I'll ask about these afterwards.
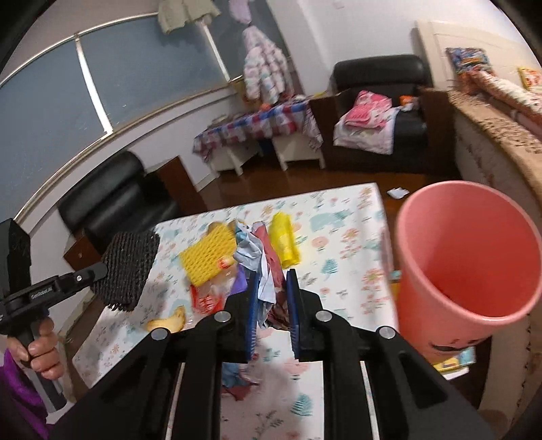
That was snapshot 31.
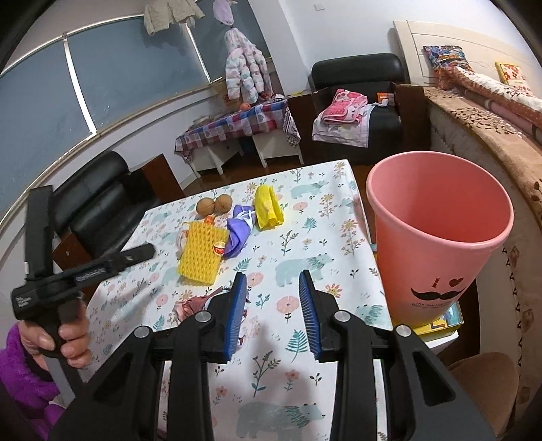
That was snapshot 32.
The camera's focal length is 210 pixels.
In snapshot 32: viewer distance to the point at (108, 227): 41.6 inches
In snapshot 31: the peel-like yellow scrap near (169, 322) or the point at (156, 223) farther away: the point at (156, 223)
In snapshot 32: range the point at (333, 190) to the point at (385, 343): 11.0 inches
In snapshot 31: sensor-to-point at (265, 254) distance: 4.8 inches
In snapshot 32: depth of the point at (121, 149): 55.3 inches
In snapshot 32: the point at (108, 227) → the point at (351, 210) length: 55.7 inches
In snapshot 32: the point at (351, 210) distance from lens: 10.4 inches
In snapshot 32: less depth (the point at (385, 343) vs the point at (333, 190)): the point at (385, 343)
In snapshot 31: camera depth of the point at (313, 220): 12.8 inches
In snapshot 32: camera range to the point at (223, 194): 14.7 inches
